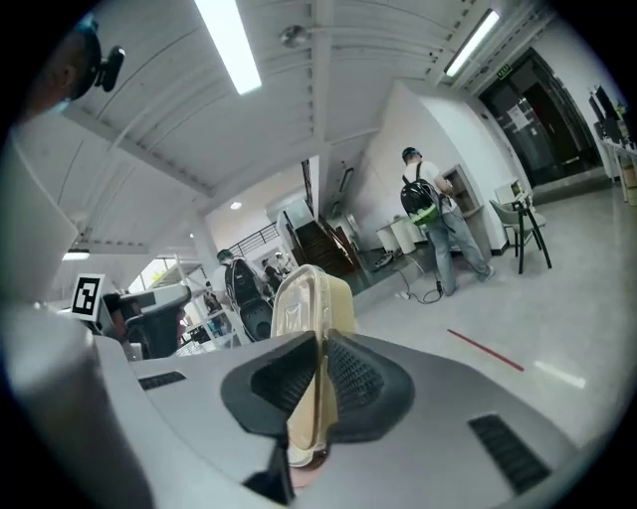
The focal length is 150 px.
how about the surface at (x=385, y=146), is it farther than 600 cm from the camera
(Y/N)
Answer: N
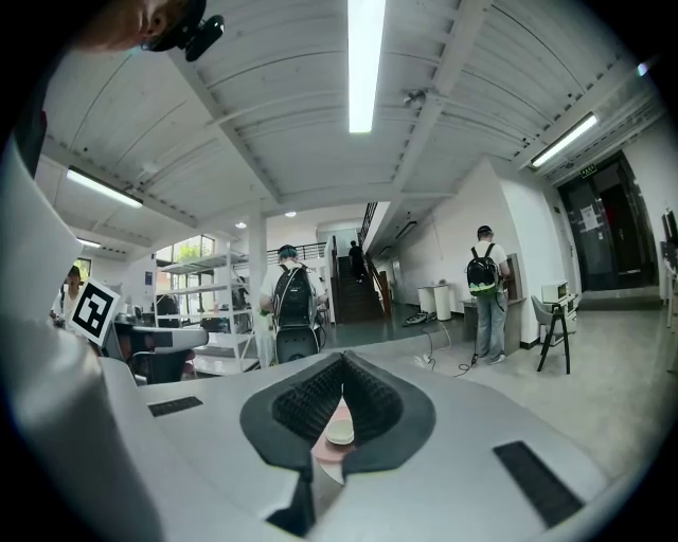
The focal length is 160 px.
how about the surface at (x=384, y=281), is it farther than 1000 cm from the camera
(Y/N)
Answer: N
